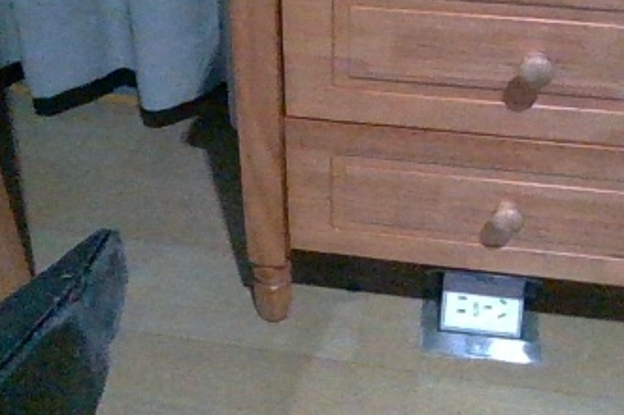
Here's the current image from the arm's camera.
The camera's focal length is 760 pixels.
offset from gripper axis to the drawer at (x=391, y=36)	right by 18 millimeters, down by 154 millimeters
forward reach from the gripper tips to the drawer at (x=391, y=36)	405 millimeters
